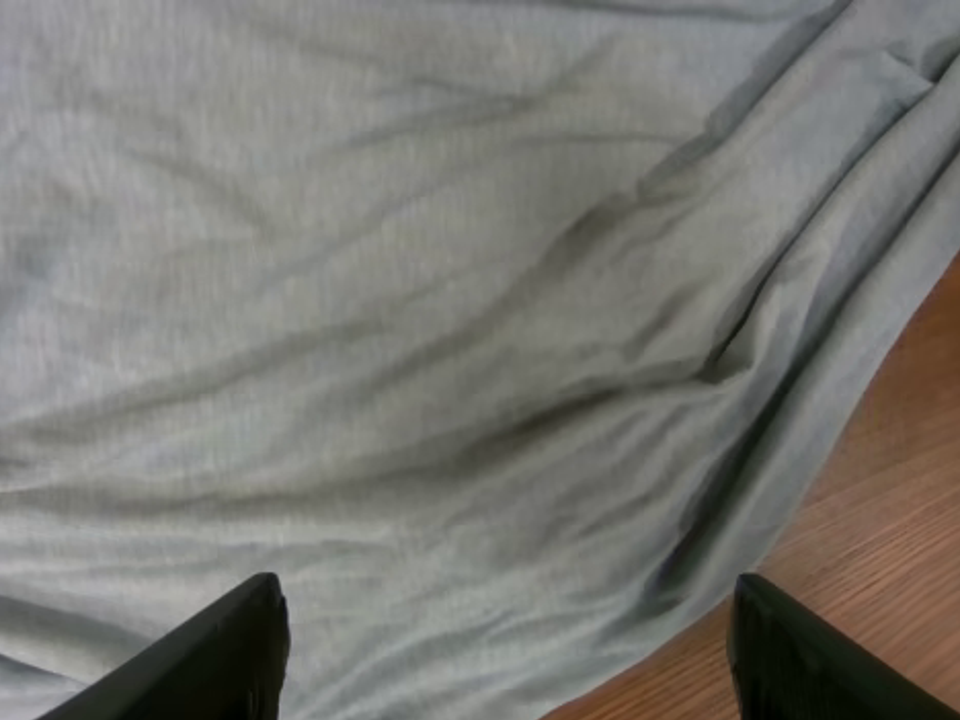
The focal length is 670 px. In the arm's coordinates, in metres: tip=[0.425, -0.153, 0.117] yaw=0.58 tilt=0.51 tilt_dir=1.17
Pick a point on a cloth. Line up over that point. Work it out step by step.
Cloth: pixel (386, 298)
Where the gripper would land: (338, 410)
Offset right in the image ≈ 0.016 m
Offset up in the image ≈ 0.035 m
Image right, in the arm's axes = (cos(yaw), sin(yaw)) = (cos(0.58), sin(0.58)) = (0.836, 0.548)
Image up, in the arm's axes = (-sin(yaw), cos(yaw)) = (-0.548, 0.836)
Move = offset right × image right + offset up × image up = 0.016 × (0.836, 0.548) + 0.035 × (-0.548, 0.836) = (-0.006, 0.038) m
Goal = tip + move = (0.425, -0.153) + (-0.006, 0.038) = (0.419, -0.115) m
Distance to move = √((-0.006)² + 0.038²) = 0.038 m
Already lined up (within 0.02 m)? 0.038 ≥ 0.02, so no
